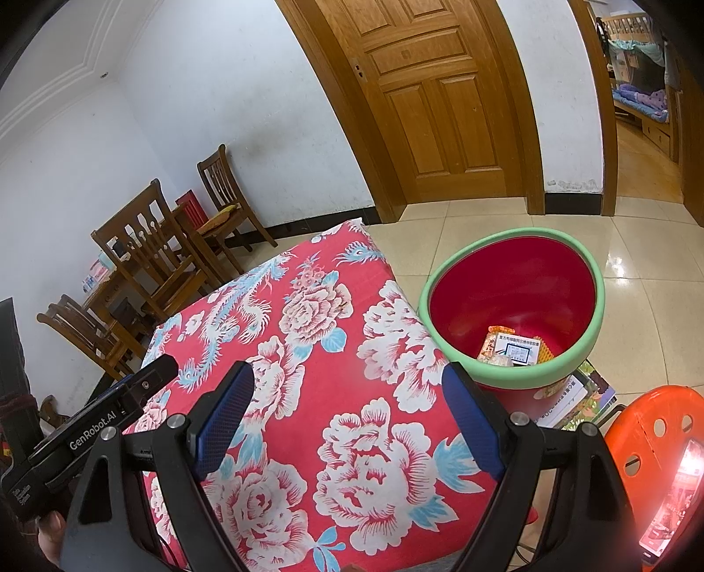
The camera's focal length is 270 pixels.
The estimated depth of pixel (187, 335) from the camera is 48.0 centimeters.
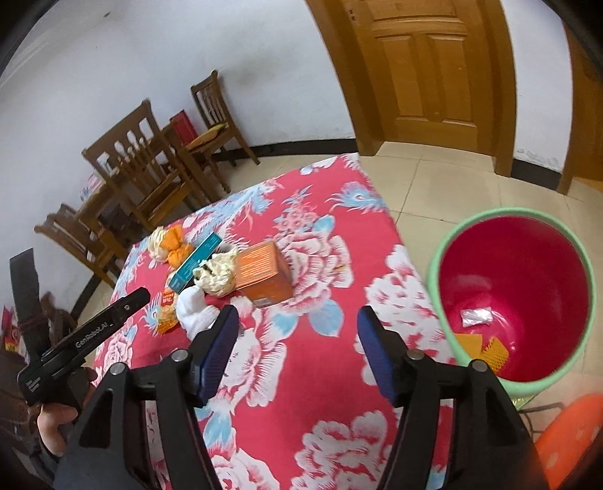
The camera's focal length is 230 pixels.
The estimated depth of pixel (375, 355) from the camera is 8.7 centimeters.
